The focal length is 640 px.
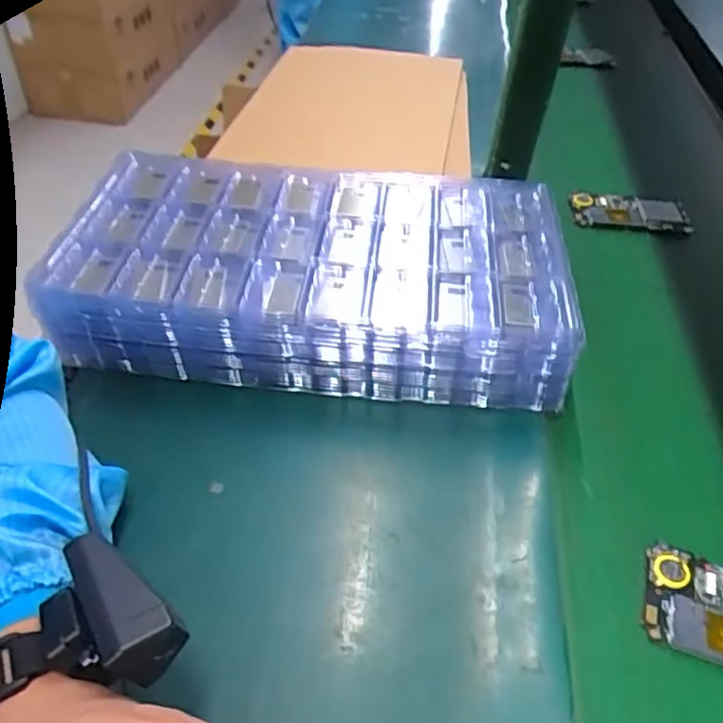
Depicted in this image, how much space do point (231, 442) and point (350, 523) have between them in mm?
110

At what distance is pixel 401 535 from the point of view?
40.7 cm

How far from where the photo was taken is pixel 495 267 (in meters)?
0.486

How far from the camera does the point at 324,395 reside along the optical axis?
0.485 metres

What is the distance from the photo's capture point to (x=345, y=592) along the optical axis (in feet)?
1.232

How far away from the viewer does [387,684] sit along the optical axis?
0.341 metres

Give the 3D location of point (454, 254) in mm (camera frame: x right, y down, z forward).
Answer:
(75, -85, 509)

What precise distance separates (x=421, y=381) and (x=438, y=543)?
0.383 feet

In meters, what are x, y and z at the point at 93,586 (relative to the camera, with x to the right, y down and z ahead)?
(-0.117, 0.098, 0.278)

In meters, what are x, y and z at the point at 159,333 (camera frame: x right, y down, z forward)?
(-0.144, -0.020, 0.456)

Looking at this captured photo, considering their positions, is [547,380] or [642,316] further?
[642,316]

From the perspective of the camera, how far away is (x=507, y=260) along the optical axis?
0.504 meters

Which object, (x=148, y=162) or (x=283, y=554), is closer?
(x=283, y=554)

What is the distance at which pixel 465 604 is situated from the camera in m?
0.371

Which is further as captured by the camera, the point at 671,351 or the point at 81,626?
the point at 671,351

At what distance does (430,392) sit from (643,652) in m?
0.210

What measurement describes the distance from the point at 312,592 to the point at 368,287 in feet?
0.713

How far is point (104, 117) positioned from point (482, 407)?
2236mm

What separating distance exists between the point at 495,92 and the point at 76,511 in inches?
40.40

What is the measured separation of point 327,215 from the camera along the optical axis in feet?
1.742

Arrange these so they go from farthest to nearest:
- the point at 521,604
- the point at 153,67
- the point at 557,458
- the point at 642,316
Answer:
the point at 153,67, the point at 642,316, the point at 557,458, the point at 521,604

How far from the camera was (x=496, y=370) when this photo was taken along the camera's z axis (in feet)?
1.469

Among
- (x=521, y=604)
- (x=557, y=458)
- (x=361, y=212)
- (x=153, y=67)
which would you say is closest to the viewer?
(x=521, y=604)
